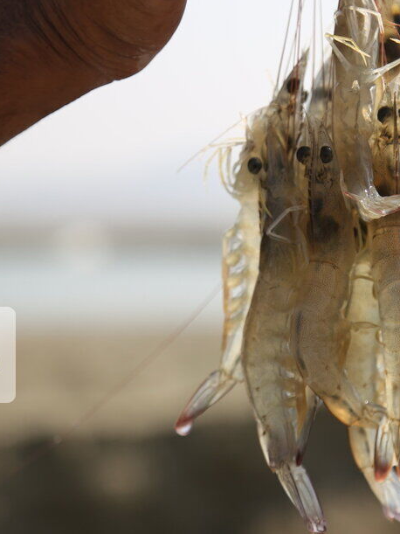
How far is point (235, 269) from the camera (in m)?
0.464
